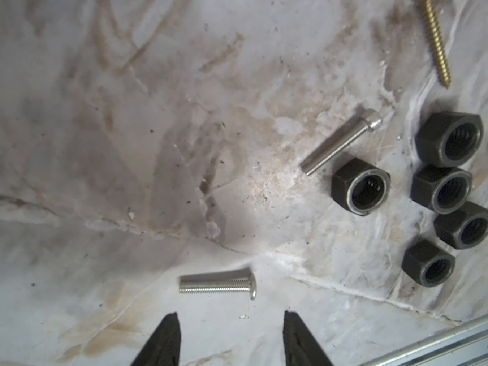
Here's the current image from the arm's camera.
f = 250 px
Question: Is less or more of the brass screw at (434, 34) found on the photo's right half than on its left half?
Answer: more

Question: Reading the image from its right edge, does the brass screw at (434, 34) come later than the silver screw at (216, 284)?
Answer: no

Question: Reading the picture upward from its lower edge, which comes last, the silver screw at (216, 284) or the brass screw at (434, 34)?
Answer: the brass screw

